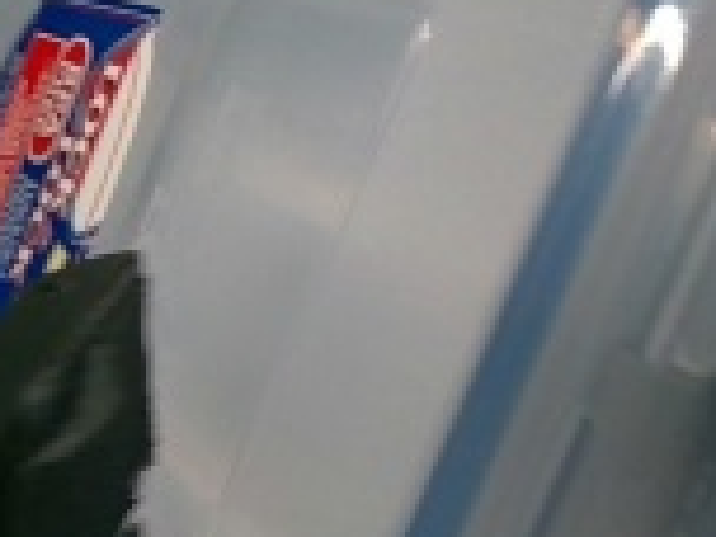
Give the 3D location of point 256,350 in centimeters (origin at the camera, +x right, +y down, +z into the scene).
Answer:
(-1.0, 0.8, 10.3)

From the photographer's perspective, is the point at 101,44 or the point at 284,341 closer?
the point at 284,341

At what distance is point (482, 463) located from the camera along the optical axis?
80 mm

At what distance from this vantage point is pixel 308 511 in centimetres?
9.3

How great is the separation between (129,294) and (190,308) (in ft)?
0.039

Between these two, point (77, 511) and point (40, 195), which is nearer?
point (77, 511)

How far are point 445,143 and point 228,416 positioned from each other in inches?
1.22

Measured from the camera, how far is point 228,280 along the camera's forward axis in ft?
0.331

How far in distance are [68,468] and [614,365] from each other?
0.139 feet

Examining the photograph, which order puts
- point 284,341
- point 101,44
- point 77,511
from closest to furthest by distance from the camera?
point 77,511
point 284,341
point 101,44

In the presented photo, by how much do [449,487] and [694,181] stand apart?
31 mm

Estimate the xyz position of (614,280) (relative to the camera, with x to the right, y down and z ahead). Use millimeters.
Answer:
(20, 1, 80)

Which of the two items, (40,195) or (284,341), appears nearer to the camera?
(284,341)

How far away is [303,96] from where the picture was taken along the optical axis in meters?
0.107

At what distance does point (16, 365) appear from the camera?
7.6cm

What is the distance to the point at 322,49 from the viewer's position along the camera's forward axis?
0.351 feet

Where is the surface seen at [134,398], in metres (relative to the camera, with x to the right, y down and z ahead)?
(-0.019, 0.011, 0.089)

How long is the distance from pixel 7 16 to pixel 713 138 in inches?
5.21

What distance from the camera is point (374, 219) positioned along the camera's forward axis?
0.095m

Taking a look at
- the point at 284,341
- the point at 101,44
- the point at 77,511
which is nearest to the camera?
the point at 77,511

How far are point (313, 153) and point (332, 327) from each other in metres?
0.019

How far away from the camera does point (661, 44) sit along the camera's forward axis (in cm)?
7.8

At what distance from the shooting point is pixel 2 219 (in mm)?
151
